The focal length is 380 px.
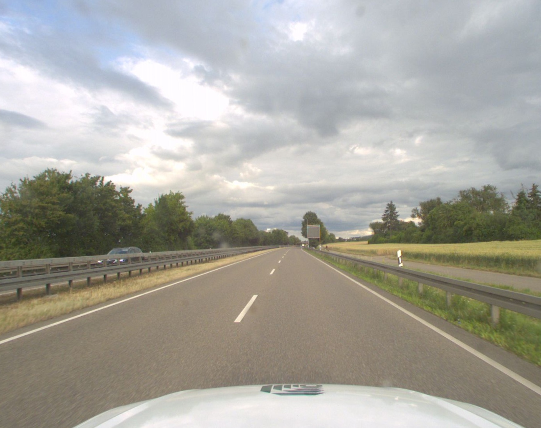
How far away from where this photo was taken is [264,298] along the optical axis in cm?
1054

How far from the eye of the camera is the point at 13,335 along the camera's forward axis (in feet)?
22.0

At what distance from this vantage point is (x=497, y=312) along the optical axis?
6577mm

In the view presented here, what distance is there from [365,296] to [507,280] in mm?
10384

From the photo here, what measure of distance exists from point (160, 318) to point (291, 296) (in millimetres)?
4134

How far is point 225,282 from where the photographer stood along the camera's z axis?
15.6 meters

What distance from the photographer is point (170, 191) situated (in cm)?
6593

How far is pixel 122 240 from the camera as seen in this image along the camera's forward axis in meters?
46.4

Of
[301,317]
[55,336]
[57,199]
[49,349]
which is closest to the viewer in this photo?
[49,349]

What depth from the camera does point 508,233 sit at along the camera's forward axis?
62.1m

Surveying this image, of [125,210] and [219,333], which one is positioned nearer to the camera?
[219,333]

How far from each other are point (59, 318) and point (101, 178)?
37959 millimetres

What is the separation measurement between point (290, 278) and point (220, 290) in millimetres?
4718

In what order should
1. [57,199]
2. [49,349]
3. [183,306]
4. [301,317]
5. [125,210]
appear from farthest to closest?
[125,210]
[57,199]
[183,306]
[301,317]
[49,349]

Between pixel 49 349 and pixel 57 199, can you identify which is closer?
pixel 49 349

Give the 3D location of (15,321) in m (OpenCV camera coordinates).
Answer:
(-5.07, 2.11, 7.63)

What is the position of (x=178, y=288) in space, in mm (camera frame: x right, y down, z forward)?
(-3262, 2643, 13503)

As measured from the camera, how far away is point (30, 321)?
7.66 m

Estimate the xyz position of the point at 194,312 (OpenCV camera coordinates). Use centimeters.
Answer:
(-170, 220, 850)

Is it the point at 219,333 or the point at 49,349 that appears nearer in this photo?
the point at 49,349

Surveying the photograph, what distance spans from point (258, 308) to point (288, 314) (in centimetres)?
96

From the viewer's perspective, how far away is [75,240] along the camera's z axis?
122ft

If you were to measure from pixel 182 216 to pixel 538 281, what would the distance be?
2195 inches
